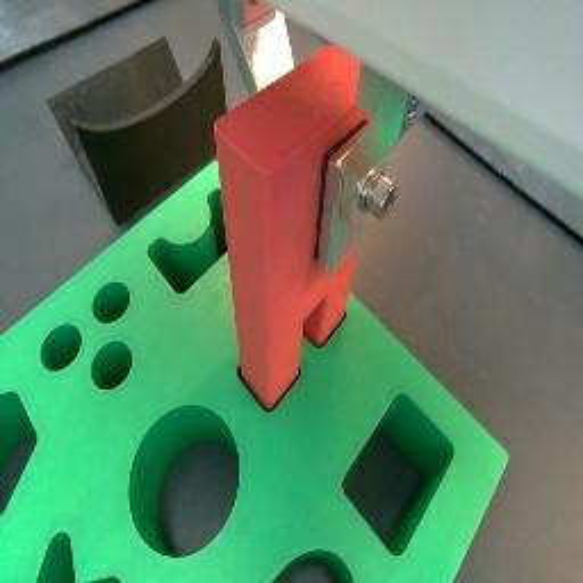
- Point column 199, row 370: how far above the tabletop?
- about 49 millimeters
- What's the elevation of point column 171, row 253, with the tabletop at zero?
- about 41 millimeters
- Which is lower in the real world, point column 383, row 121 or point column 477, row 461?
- point column 477, row 461
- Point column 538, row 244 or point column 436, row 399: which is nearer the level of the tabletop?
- point column 538, row 244
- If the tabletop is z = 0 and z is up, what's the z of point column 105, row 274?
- about 49 millimeters
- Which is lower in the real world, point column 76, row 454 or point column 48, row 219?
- point column 48, row 219
